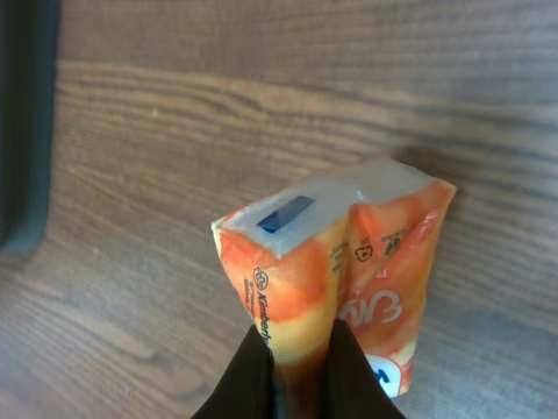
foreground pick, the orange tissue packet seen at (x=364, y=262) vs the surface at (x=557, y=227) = the orange tissue packet seen at (x=364, y=262)
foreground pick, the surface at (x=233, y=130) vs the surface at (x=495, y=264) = the surface at (x=495, y=264)
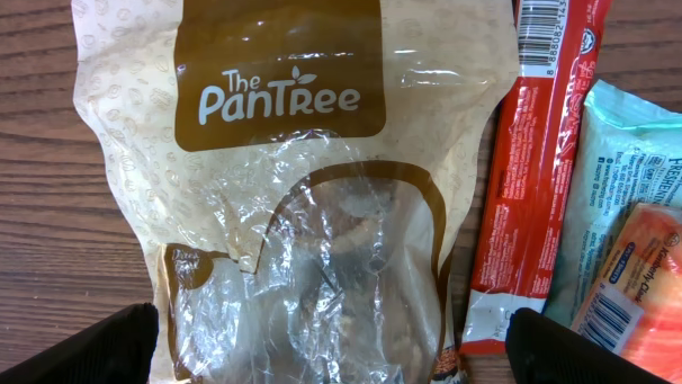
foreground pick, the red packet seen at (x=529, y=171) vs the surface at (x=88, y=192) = the red packet seen at (x=529, y=171)
